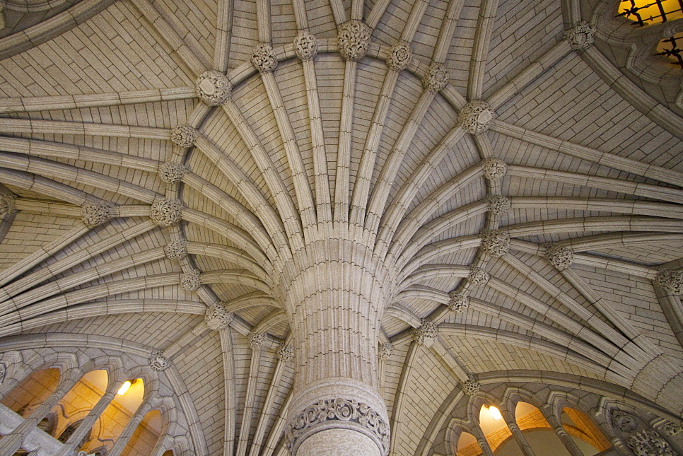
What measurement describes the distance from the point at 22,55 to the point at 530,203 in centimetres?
1178

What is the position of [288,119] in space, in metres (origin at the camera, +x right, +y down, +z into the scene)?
(-1.18, -2.42, 11.20)

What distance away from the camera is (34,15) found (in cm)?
1030

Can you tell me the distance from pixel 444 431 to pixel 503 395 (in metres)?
2.05

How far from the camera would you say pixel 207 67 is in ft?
36.5

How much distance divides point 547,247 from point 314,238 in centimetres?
689

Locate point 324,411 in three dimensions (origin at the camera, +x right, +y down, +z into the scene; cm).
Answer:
(-22, 235, 640)

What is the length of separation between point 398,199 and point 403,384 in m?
6.63

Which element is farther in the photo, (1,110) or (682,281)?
(682,281)

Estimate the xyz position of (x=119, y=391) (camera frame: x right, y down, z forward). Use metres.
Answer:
(-6.12, 4.51, 13.79)

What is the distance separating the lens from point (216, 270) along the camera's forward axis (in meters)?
13.2

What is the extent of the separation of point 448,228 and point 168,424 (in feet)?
29.9

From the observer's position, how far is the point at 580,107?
37.6ft

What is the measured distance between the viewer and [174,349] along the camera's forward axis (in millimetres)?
13914

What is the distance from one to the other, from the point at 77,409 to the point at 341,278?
935 cm

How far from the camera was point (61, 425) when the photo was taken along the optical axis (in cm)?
1243

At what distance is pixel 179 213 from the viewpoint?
12.0 m

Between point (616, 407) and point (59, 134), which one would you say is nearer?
point (59, 134)

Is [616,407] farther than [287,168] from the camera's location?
Yes

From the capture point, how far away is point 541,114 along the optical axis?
11.7 meters

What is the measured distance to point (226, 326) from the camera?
13846 millimetres
